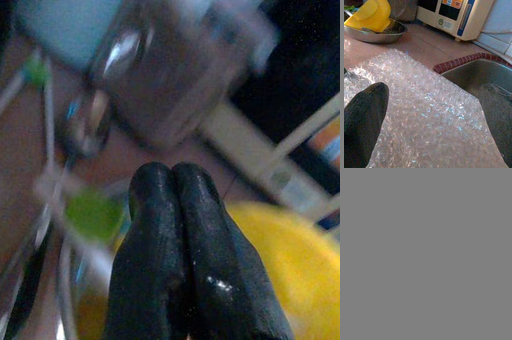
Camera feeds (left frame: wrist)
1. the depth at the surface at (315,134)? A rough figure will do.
The depth is 0.31 m.
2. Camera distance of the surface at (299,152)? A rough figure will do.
I'd estimate 0.32 m.
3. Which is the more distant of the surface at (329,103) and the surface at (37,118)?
The surface at (329,103) is the farther one.
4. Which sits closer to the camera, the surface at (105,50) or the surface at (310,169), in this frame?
It looks like the surface at (105,50) is nearer.
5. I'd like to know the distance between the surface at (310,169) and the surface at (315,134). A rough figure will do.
~0.04 m
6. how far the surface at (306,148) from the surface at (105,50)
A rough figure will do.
0.23 m
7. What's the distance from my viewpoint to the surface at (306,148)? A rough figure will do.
I'd say 0.32 m.
